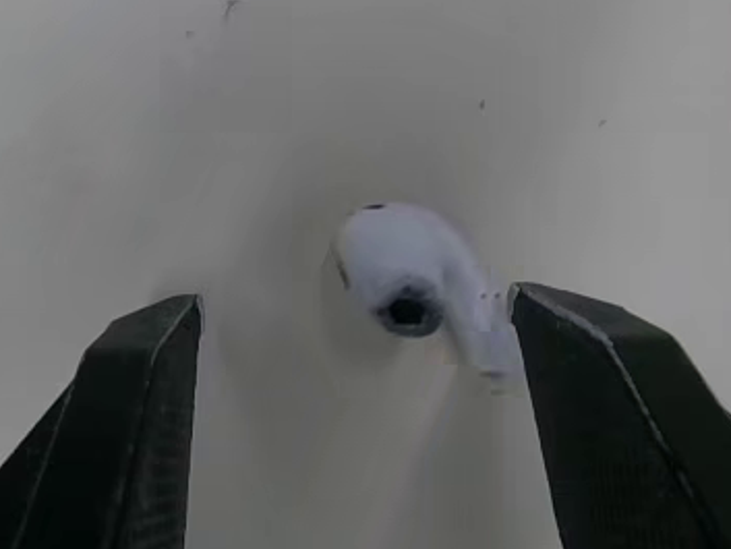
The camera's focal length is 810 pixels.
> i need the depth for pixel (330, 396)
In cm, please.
11.5 centimetres
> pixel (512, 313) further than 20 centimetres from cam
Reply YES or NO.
NO
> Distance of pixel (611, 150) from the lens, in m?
0.116 metres
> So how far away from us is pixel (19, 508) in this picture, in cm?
6.4 centimetres
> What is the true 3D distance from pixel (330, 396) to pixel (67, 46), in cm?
6.0 centimetres
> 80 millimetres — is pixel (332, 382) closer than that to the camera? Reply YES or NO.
NO
